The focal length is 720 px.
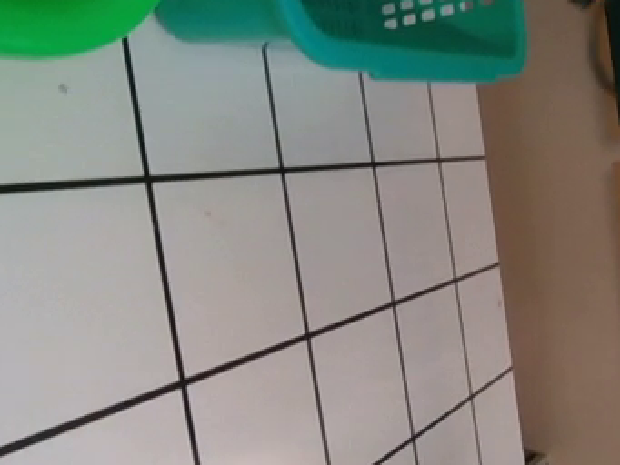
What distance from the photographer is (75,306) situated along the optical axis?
0.314 metres

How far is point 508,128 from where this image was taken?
2.305ft

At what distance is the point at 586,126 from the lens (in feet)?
2.159

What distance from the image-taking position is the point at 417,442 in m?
0.519

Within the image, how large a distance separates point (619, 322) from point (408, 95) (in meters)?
0.306

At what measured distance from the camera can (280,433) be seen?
405 millimetres

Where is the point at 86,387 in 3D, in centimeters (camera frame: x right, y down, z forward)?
(-9.5, 6.7, 31.3)

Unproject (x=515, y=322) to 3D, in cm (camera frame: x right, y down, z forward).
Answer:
(21.1, 9.2, 71.8)

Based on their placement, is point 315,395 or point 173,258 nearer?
point 173,258

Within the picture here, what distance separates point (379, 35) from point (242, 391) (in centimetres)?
26.7

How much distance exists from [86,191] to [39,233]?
0.030m

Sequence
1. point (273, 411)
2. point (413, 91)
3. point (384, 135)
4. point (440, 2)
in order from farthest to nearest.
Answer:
point (413, 91)
point (384, 135)
point (440, 2)
point (273, 411)

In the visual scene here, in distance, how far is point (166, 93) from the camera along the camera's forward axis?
0.366 m

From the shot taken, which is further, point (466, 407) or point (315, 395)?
point (466, 407)

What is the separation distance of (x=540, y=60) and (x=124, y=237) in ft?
1.594

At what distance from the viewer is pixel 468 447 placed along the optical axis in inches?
22.83

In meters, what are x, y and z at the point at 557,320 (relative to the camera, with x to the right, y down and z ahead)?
(0.246, 0.087, 0.692)

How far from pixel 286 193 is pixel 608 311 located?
1.277ft

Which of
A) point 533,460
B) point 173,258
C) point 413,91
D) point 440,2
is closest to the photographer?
point 173,258

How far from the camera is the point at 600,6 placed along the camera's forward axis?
0.641 m

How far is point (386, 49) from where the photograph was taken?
0.331m

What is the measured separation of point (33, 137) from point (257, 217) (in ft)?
0.442

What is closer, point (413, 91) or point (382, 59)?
point (382, 59)
